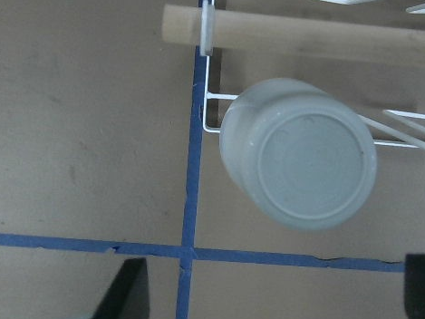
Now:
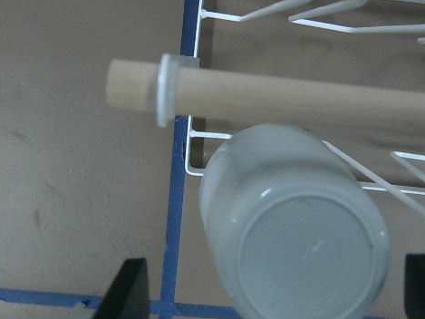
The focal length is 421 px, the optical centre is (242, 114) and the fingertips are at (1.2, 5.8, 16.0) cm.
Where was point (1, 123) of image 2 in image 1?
[40, 89]
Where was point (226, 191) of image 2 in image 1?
[246, 119]
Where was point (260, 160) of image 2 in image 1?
[273, 94]
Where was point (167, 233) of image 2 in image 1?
[187, 185]
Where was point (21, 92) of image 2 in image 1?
[57, 62]
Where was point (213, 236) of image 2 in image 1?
[236, 156]
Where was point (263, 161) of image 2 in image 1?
[275, 95]
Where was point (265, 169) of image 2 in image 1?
[277, 99]
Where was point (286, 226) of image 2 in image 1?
[295, 138]
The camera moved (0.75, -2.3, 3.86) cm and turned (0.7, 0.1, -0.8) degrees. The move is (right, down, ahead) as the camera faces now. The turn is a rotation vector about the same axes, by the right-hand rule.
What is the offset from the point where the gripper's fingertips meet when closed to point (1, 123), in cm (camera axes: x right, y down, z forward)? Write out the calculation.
Match in image 1: (40, 89)
Lens distortion: small
Without the rotation = (40, 89) rotated by (-0.7, -0.1, 0.8) degrees = (40, 91)
Disparity in x = 40 - 1 = 39 px
Pixels from centre = 40 - 242 = -202 px
Depth = (focal length * move right - pixels from centre * move ahead) / disparity = (421 * 0.75 - (-202) * 3.86) / 39 = (315.75 - (-779.72)) / 39 = 1095.47 / 39 = 28.1 cm
Right of the camera = (x - centre x) * depth / focal length = (1 - 242) * 28.1 / 421 = -16.1 cm
Down from the camera = (y - centre y) * depth / focal length = (123 - 114) * 28.1 / 421 = 0.6 cm
From the fingertips = (right, down, depth) - fingertips = (-16.1, 0.6, 28.1) - (1.2, 5.8, 16.0) = (-17.3, -5.2, 12.1) cm
Between the fingers? no
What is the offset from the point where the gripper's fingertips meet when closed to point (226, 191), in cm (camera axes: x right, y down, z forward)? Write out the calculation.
Match in image 1: (246, 119)
Lens distortion: small
Without the rotation = (246, 119) rotated by (-0.7, -0.1, 0.8) degrees = (245, 124)
Disparity in y = 124 - 191 = -67 px
Pixels from centre = 124 - 114 = 10 px
Depth = (focal length * move down - pixels from centre * move ahead) / disparity = (421 * (-2.3) - 10 * 3.86) / (-67) = (-968.3 - 38.6) / (-67) = -1006.9 / (-67) = 15.0 cm
Right of the camera = (x - centre x) * depth / focal length = (226 - 242) * 15.0 / 421 = -0.6 cm
Down from the camera = (y - centre y) * depth / focal length = (191 - 114) * 15.0 / 421 = 2.7 cm
From the fingertips = (right, down, depth) - fingertips = (-0.6, 2.7, 15.0) - (1.2, 5.8, 16.0) = (-1.8, -3.1, -1.0) cm
Between the fingers? no
